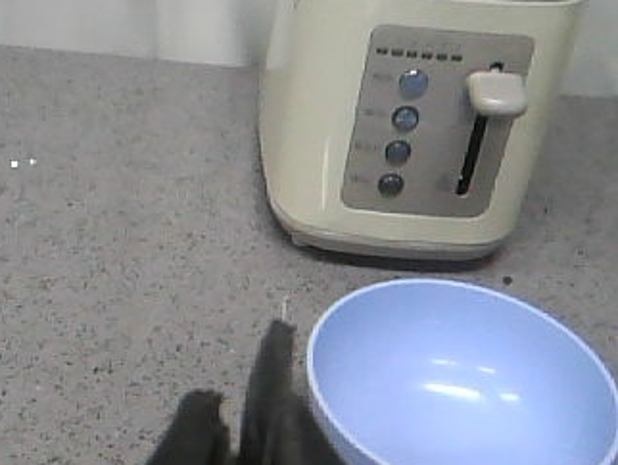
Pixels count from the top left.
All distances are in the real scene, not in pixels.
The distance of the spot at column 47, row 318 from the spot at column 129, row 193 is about 13 cm.
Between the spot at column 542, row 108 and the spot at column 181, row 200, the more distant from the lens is the spot at column 181, row 200.
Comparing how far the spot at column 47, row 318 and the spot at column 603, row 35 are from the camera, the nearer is the spot at column 47, row 318.
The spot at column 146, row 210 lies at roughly 57 cm from the camera.
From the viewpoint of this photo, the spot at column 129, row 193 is 58 cm away.
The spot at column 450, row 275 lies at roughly 56 cm from the camera.
